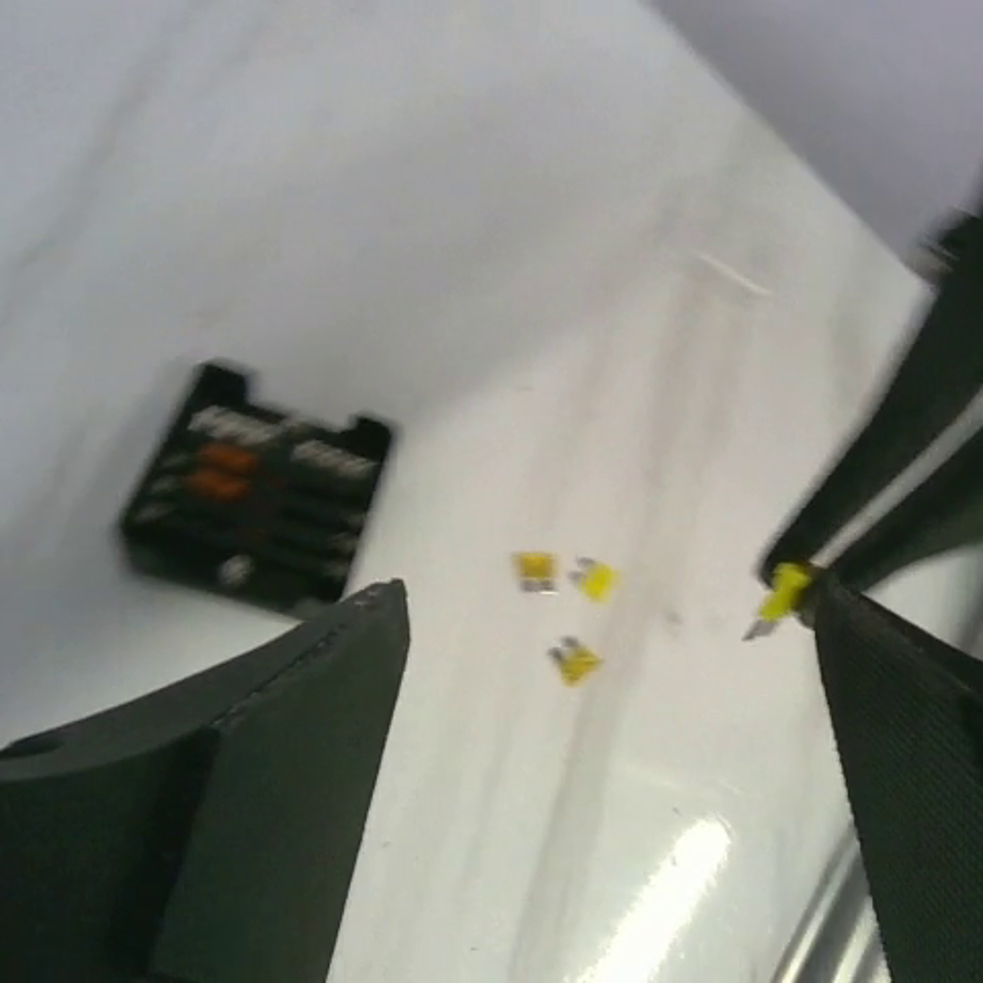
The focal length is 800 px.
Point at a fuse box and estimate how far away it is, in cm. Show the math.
Location: (259, 486)
Endpoints: (151, 458), (362, 533)
Size in pixels = sqrt((362 - 151)^2 + (533 - 458)^2) = 224 px
True size: about 8.4 cm
Depth = focal length * true size / size in pixels = 800 * 8.4 / 224 = 30.0 cm
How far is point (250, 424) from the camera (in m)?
0.330
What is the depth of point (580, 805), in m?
0.347
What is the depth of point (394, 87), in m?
0.489
